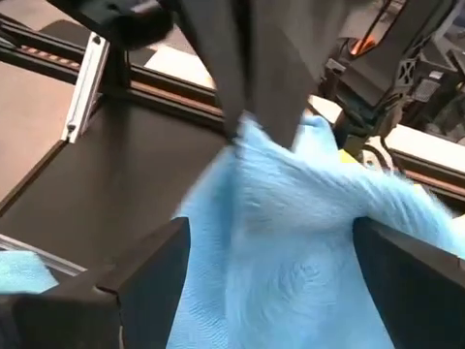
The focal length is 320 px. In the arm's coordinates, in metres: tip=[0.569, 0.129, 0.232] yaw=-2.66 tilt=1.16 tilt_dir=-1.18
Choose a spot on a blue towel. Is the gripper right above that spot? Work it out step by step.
Blue towel: at (276, 295)
Going straight down, the gripper lands at: (275, 230)
Offset right in the image ≈ 0.006 m
Offset up in the image ≈ -0.012 m
Image right, in the arm's axes = (cos(yaw), sin(yaw)) = (cos(-2.66), sin(-2.66)) = (-0.886, -0.463)
Image up, in the arm's axes = (-sin(yaw), cos(yaw)) = (0.463, -0.886)
Move = offset right * image right + offset up * image up = 0.006 * (-0.886, -0.463) + (-0.012) * (0.463, -0.886) = (-0.011, 0.008) m
Target = tip + move = (0.569, 0.129) + (-0.011, 0.008) = (0.558, 0.137) m
Distance to move = sqrt((-0.011)^2 + 0.008^2) = 0.014 m
Lined up (within 0.02 m)? 0.014 < 0.02, so yes
